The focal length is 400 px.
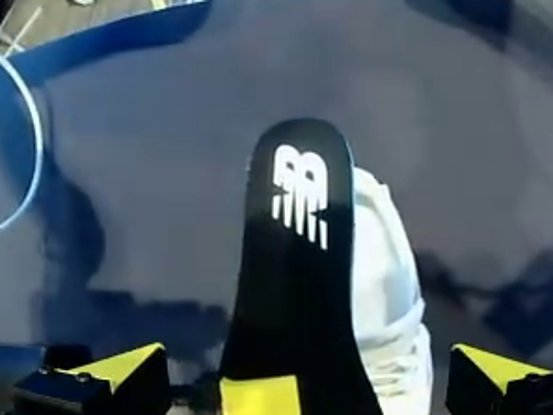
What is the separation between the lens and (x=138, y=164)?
48.3cm

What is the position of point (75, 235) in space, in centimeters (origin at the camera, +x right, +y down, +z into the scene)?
(-27.5, 3.8, 48.7)

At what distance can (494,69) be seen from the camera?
41.8cm

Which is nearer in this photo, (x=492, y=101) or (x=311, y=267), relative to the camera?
(x=311, y=267)

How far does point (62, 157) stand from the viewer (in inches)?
20.10

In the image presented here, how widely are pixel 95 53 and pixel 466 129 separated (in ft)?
1.755

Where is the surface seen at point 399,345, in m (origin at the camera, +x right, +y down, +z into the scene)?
(0.093, 0.107, 0.279)

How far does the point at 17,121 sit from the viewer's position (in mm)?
543

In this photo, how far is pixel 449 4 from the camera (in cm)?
44.0

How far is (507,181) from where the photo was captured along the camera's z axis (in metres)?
0.397

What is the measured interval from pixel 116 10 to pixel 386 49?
1524 mm

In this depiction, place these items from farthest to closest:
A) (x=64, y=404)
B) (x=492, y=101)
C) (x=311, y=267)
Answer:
(x=492, y=101) → (x=311, y=267) → (x=64, y=404)

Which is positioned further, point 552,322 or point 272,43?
point 272,43

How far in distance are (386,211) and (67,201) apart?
1.383ft

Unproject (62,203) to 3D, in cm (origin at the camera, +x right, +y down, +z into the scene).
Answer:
(-30.4, -0.4, 49.9)

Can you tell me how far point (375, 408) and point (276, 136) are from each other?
0.513 ft

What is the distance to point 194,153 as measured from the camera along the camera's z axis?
471 mm

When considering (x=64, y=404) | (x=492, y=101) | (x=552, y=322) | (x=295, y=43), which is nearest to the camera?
(x=64, y=404)

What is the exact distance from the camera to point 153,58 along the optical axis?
50.5 centimetres

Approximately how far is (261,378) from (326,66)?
38.4cm

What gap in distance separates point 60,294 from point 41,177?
174 millimetres

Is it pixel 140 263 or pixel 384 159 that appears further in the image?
pixel 140 263

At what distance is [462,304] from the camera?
1.272 ft
